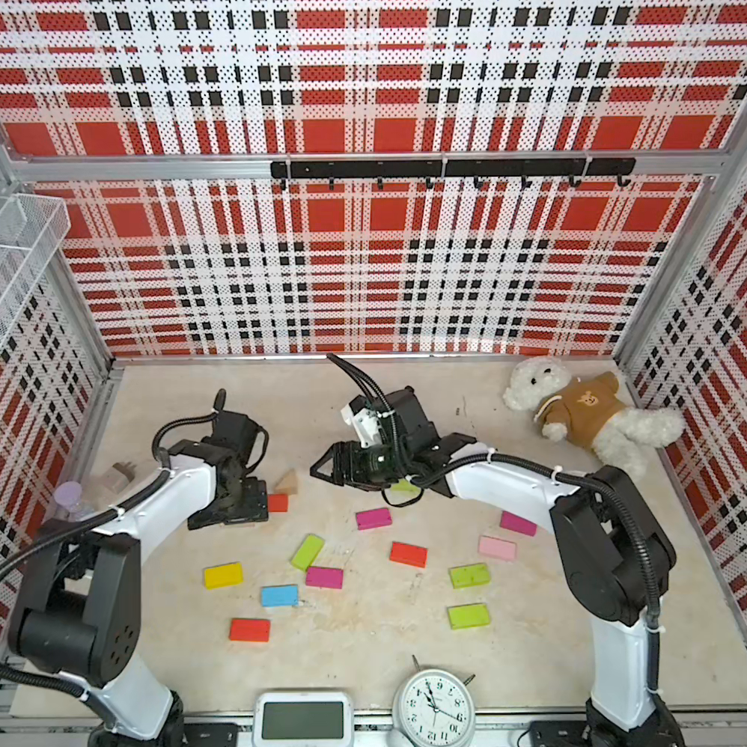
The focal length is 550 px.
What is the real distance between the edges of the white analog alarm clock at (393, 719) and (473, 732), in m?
0.106
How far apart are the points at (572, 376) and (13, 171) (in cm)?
106.3
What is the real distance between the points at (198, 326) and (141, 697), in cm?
81.3
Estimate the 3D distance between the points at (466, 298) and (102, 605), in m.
0.949
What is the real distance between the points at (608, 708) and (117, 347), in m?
1.147
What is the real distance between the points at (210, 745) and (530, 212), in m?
1.013
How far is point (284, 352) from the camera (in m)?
1.289
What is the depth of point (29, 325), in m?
1.010
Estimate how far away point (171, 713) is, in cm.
65.8
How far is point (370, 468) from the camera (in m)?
0.821
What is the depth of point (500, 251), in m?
1.081
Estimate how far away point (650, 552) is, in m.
0.539
